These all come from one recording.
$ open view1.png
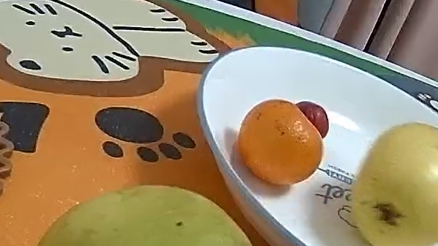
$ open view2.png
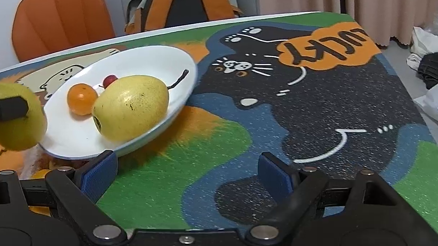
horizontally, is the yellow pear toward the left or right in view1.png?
right
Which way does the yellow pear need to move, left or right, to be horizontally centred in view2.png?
right
